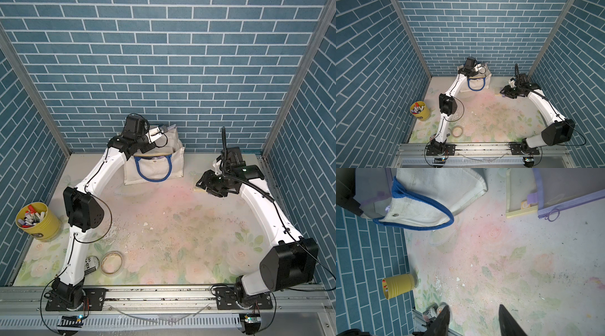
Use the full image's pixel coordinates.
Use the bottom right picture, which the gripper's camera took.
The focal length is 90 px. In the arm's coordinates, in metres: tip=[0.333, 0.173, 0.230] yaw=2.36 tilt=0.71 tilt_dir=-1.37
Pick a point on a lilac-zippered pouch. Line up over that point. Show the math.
Lilac-zippered pouch: pixel (569, 189)
Where the gripper would land: (516, 268)
Offset right in the image ≈ 0.094 m
Offset up in the image ≈ 0.171 m
Image right, in the arm's axes = (cos(yaw), sin(yaw)) = (cos(2.36), sin(2.36)) = (-0.710, 0.704)
Image up, in the arm's axes = (-sin(yaw), cos(yaw)) = (-0.704, -0.710)
Move = offset right × image right + offset up × image up = 0.094 × (-0.710, 0.704) + 0.171 × (-0.704, -0.710) = (-0.187, -0.055) m
Goal = tip + move = (0.333, 0.173) + (-0.187, -0.055) = (0.146, 0.118) m
Distance to move = √((-0.187)² + (-0.055)²) = 0.195 m
Lined up already (within 0.02 m)? 0.195 ≥ 0.02, so no
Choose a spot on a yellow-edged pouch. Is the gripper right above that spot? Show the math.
Yellow-edged pouch: pixel (517, 196)
Where the gripper would land: (516, 268)
Offset right in the image ≈ -0.005 m
Offset up in the image ≈ 0.182 m
Image right, in the arm's axes = (cos(yaw), sin(yaw)) = (cos(2.36), sin(2.36)) = (-0.710, 0.704)
Image up, in the arm's axes = (-sin(yaw), cos(yaw)) = (-0.704, -0.710)
Move = offset right × image right + offset up × image up = -0.005 × (-0.710, 0.704) + 0.182 × (-0.704, -0.710) = (-0.125, -0.133) m
Goal = tip + move = (0.333, 0.173) + (-0.125, -0.133) = (0.208, 0.040) m
Distance to move = √((-0.125)² + (-0.133)²) = 0.183 m
Lined up (within 0.02 m)? 0.183 ≥ 0.02, so no
